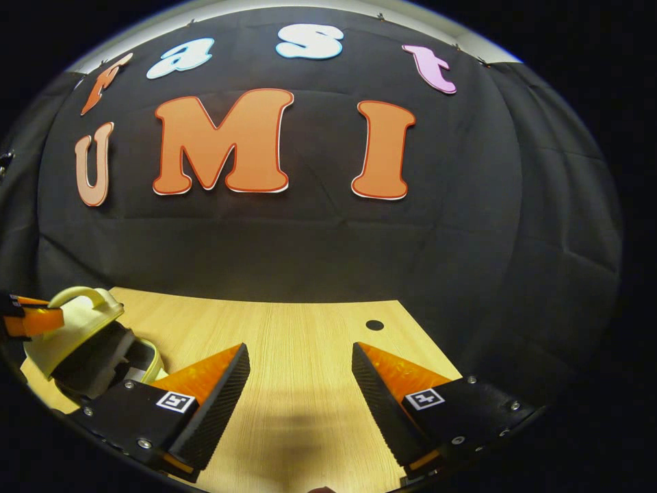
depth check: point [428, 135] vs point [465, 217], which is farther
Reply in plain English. I think point [465, 217].
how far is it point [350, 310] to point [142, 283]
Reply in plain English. They're about 0.703 meters apart.
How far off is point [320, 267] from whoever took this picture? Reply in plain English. I'd estimate 0.602 meters.
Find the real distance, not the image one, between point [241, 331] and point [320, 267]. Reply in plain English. Around 0.291 meters.
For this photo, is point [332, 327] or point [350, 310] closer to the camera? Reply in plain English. Point [332, 327] is in front.
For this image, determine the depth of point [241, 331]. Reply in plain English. Close to 0.487 meters.
